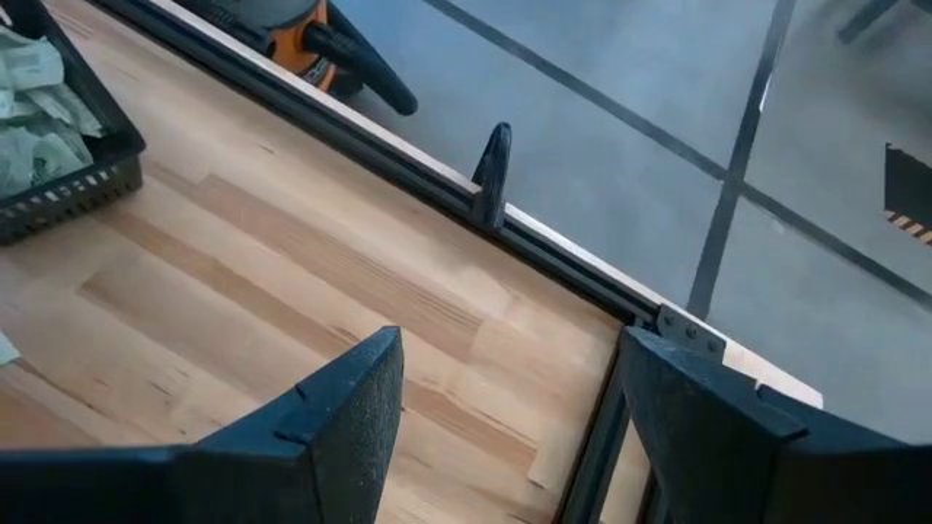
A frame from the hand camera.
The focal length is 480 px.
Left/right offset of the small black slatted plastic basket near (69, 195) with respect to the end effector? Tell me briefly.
Roughly 0.248m left.
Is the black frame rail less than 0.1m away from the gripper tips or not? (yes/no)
No
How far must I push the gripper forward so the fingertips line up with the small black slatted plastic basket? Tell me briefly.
Approximately 0.174m.
